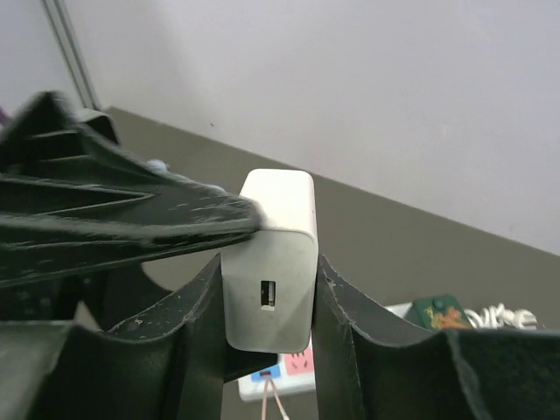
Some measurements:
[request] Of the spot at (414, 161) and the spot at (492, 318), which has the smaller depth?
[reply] spot at (492, 318)
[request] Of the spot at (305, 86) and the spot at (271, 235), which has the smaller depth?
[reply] spot at (271, 235)
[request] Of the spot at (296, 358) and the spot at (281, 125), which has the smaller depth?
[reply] spot at (296, 358)
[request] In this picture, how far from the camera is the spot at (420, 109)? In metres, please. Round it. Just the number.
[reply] 0.53
